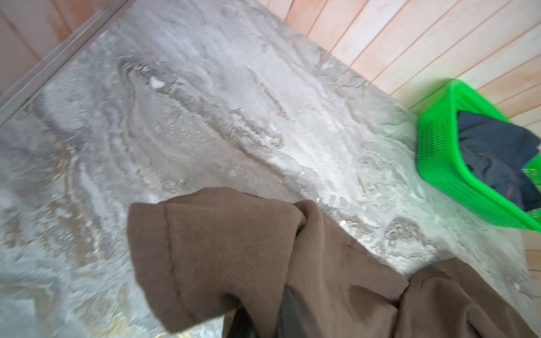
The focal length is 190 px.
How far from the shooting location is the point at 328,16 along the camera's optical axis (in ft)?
1.417

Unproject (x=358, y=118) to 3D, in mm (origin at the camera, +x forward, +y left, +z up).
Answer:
(442, -218, 123)

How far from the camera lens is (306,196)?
337 mm

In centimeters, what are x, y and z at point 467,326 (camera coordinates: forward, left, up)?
(29.6, -31.9, -22.2)

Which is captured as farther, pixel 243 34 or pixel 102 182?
pixel 243 34

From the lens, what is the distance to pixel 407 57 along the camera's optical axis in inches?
17.84

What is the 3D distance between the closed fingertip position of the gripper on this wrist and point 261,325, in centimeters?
3.0

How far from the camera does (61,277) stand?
20.5 cm

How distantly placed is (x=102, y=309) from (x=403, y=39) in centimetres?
68.7

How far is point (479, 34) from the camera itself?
1.268ft

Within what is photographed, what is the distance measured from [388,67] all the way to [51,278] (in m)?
0.711

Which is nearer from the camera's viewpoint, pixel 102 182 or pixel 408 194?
pixel 102 182

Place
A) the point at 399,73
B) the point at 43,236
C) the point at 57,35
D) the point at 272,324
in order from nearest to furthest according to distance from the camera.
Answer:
the point at 272,324
the point at 43,236
the point at 57,35
the point at 399,73

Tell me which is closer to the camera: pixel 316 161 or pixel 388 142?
pixel 316 161

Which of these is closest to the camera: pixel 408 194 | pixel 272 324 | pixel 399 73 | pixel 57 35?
pixel 272 324

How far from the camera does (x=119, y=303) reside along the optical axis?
216mm

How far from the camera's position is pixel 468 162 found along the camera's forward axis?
379 millimetres

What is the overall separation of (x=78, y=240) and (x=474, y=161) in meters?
0.689

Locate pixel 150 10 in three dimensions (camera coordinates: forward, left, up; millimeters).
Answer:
(331, 200, 268)

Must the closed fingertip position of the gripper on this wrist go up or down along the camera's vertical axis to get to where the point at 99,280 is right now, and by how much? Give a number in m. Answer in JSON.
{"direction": "down", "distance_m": 0.061}

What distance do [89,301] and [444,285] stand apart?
1.717 ft

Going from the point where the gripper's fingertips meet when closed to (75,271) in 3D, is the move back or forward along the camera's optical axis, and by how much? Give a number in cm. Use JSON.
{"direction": "forward", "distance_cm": 11.7}

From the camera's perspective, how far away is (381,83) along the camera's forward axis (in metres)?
0.520

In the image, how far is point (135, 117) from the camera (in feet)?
0.903

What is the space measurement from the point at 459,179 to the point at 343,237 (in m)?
0.298

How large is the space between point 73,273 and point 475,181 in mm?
640

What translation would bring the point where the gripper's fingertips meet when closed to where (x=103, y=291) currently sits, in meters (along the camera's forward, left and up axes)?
(0.120, 0.181, -0.072)
